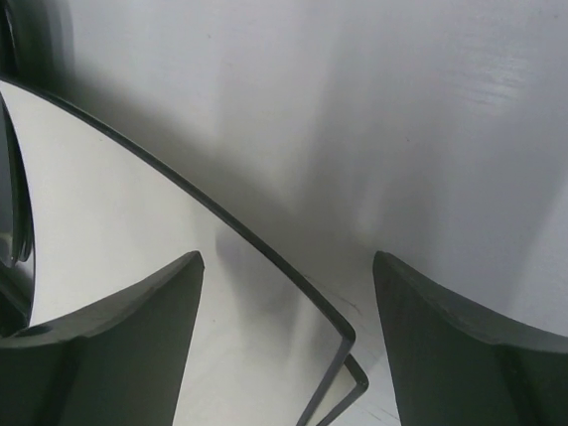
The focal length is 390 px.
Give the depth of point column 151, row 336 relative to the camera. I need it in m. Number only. 0.097
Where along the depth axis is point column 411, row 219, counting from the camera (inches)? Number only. 5.5
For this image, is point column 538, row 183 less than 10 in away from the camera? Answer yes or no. yes
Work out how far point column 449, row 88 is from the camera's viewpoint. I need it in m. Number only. 0.121
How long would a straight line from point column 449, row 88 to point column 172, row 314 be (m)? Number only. 0.110
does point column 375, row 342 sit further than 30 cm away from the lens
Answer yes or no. no
